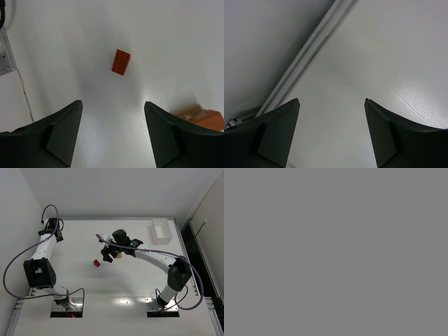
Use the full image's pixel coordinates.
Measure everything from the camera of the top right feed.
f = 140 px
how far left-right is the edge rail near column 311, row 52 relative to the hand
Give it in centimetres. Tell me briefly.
5.4 centimeters left, roughly.
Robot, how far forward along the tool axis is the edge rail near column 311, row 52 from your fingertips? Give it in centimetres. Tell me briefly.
Approx. 19.1 centimeters.
